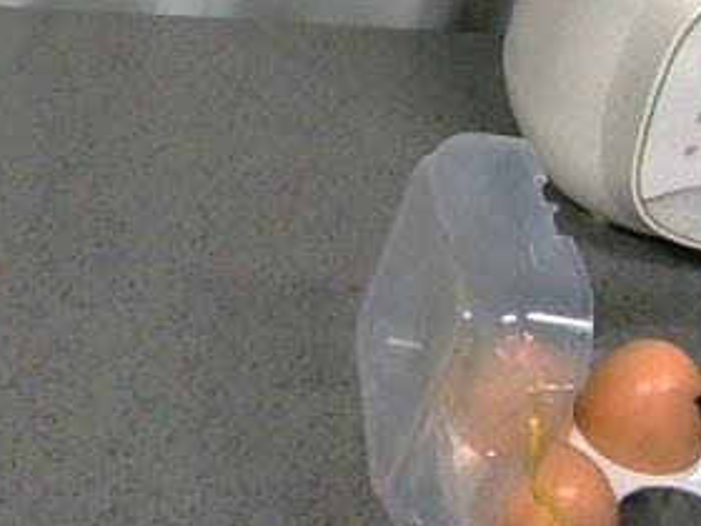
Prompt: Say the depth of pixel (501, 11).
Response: about 71.3 cm

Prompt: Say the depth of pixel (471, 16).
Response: about 71.2 cm

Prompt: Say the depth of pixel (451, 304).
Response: about 26.5 cm

